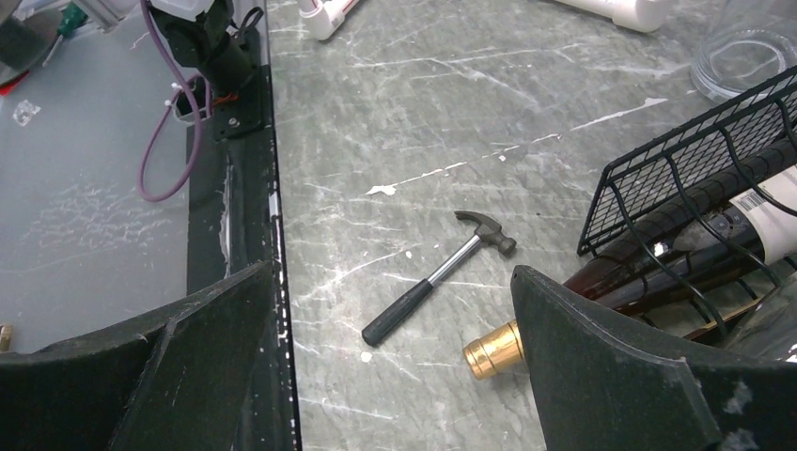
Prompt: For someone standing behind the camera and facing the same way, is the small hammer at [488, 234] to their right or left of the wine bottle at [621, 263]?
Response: Left

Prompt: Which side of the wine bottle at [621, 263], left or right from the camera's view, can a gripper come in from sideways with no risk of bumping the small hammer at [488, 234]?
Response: Right

